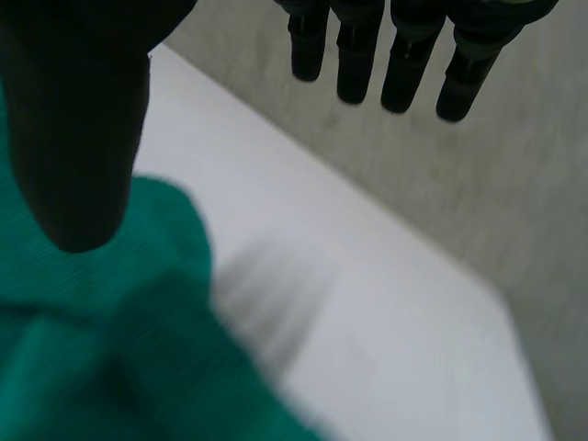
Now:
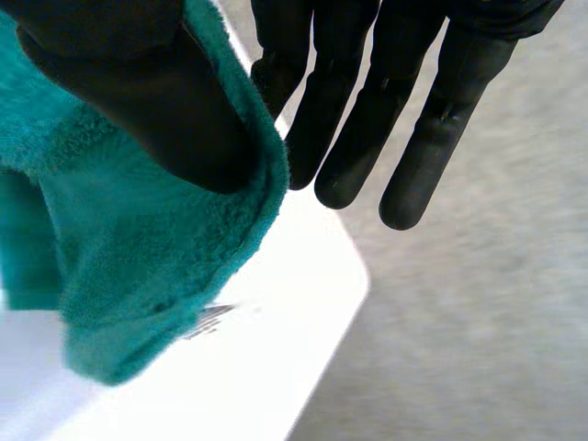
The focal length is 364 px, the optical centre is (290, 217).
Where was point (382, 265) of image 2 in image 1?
[508, 276]
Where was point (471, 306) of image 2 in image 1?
out of view
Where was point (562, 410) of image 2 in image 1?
out of view
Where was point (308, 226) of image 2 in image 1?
[418, 265]
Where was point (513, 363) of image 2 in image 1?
out of view
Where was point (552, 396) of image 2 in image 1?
out of view
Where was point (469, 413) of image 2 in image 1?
out of view
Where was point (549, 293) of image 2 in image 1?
out of view
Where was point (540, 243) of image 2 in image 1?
out of view
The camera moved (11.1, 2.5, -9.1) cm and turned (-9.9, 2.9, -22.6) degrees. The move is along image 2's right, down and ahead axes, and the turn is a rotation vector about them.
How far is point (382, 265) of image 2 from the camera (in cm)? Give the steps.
Same point in image 1: (508, 276)
Lens distortion: small
Corrected for the turn = (508, 276) rotated by (9.9, -2.9, 22.6) degrees = (453, 284)
Parallax in x = 453 - 382 = 71 px
Pixels from centre = 453 - 290 = 163 px
Depth = (focal length * move right - pixels from centre * move ahead) / parallax = (364 * 11.1 - 163 * (-9.1)) / 71 = (4040.4 - (-1483.3)) / 71 = 5523.7 / 71 = 77.8 cm
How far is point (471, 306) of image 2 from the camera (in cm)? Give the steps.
Same point in image 1: out of view, so can't triangulate
Depth: about 70.6 cm
